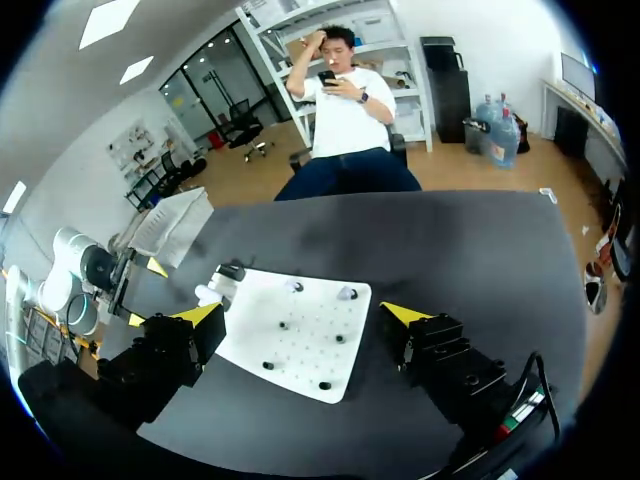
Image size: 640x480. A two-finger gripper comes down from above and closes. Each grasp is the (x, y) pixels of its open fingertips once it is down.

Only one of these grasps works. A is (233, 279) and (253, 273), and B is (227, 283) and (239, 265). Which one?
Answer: B

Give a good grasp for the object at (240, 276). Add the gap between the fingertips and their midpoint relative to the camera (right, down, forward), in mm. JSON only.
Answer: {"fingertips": [[229, 283], [240, 264]], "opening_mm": 41, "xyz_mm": [-134, 75, 364]}

